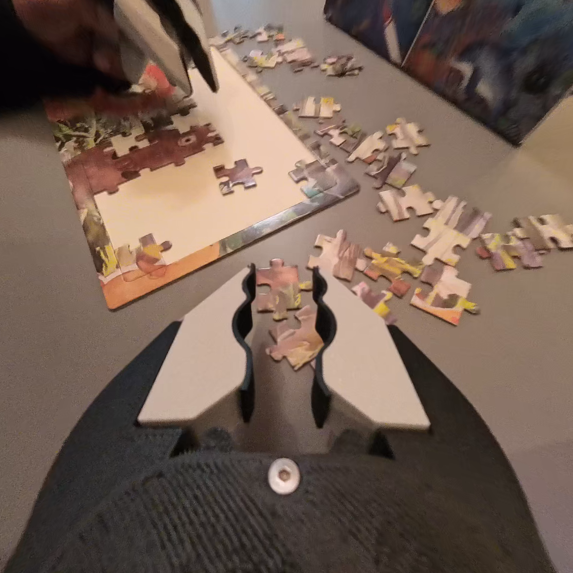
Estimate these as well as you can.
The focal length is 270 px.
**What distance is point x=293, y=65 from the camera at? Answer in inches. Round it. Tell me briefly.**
Roughly 12 in from the viewpoint.

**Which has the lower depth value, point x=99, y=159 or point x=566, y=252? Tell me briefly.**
Point x=566, y=252, by the look of it.

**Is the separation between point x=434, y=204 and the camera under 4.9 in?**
No.

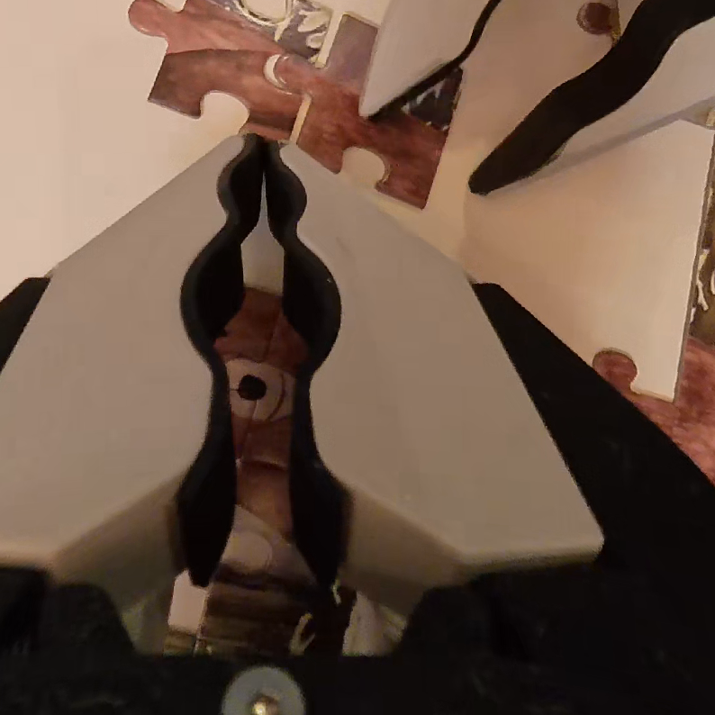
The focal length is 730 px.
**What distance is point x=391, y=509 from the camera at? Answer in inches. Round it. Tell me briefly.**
Roughly 3 in from the viewpoint.

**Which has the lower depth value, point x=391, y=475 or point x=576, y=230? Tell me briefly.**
Point x=391, y=475, by the look of it.

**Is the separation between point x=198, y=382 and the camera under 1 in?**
No.

